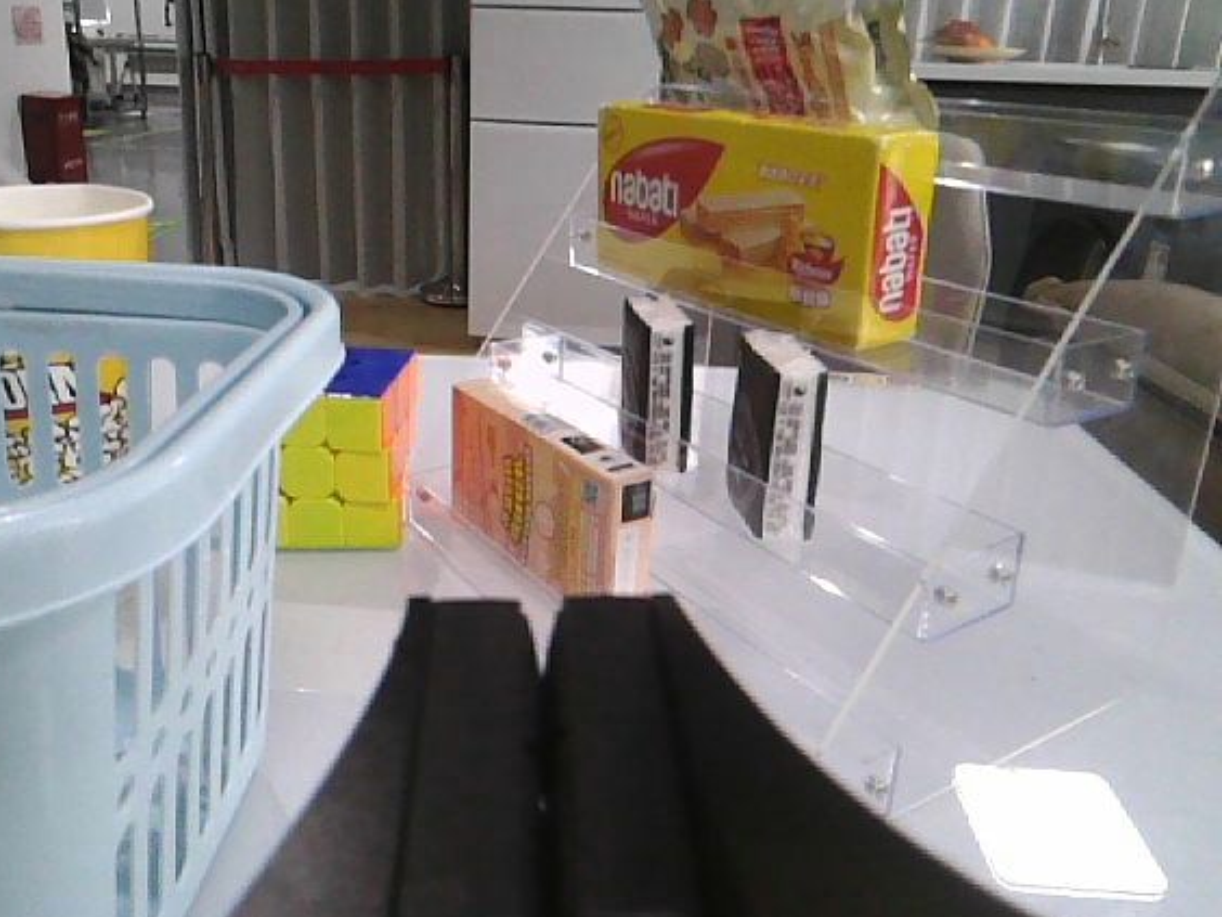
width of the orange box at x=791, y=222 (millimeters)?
roughly 91 millimeters
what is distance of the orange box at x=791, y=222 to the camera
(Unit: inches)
Depth: 18.9 inches.
